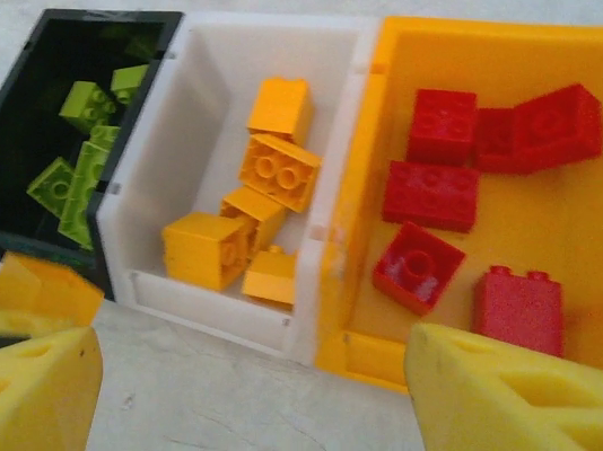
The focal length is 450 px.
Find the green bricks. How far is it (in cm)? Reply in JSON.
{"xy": [86, 104], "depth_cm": 33.8}
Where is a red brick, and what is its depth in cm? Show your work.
Pixel: (430, 192)
Edges: (385, 189), (476, 202)
Apparent size = sqrt((476 - 385)^2 + (202 - 189)^2) = 92 px
Physical size ≈ 4.8 cm
Distance = focal length * physical size / apparent size = 450 * 4.8 / 92 = 23.5 cm
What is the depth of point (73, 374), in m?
0.081
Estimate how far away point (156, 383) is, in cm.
27.0
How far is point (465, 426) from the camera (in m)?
0.069
